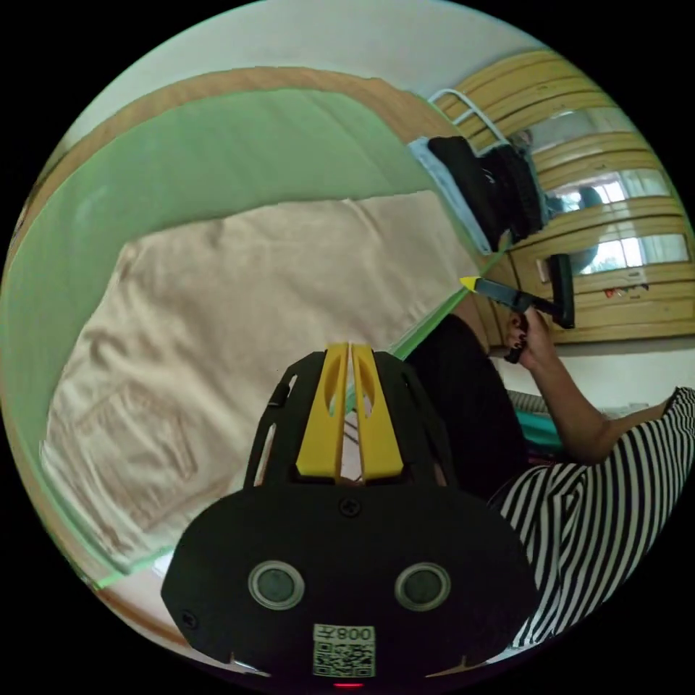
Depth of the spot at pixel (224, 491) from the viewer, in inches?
Roughly 8.3 inches
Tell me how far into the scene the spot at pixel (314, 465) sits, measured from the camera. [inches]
Roughly 2.5 inches
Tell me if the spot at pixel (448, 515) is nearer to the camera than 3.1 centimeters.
No
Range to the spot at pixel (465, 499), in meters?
Roughly 0.046 meters
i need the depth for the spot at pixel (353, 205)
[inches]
Roughly 12.0 inches
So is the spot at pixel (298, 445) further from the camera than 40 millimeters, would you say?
Yes
